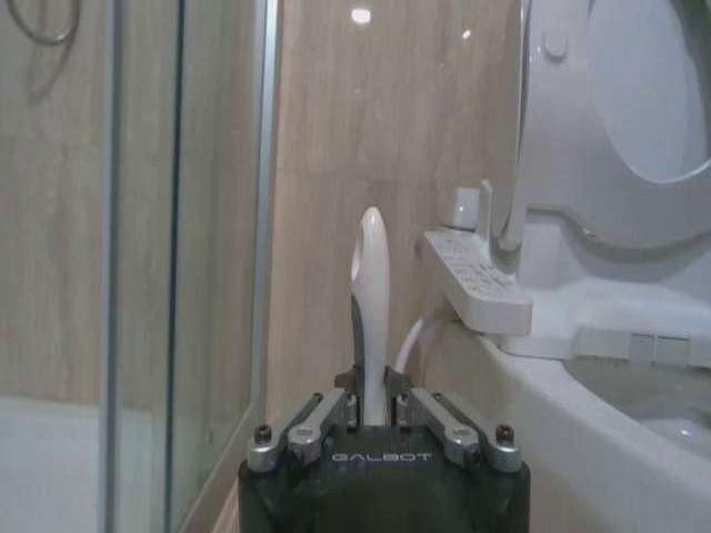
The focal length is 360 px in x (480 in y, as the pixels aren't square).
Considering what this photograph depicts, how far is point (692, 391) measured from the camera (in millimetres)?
499

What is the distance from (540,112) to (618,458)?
1.054 feet

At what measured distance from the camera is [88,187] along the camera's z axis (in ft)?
2.681

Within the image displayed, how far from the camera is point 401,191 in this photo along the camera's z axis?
32.44 inches

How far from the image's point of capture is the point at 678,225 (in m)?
0.481

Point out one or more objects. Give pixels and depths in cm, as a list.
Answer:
- toilet brush (371, 288): 18.8 cm

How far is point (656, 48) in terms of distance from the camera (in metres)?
0.533

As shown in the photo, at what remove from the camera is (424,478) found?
0.113 meters

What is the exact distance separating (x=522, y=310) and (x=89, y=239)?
915 millimetres

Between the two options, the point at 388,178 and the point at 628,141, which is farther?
the point at 388,178

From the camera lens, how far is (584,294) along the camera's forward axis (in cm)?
50.7

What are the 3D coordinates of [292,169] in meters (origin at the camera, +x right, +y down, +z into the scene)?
(-0.142, -0.170, 0.795)

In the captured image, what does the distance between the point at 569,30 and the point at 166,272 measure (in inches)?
23.28

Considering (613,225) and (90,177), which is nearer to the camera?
(613,225)

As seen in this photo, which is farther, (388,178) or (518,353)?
(388,178)

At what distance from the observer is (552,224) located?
49.9 centimetres

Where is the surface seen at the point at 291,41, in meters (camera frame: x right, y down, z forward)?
(-0.144, -0.381, 0.790)

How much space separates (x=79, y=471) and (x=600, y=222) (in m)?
0.981
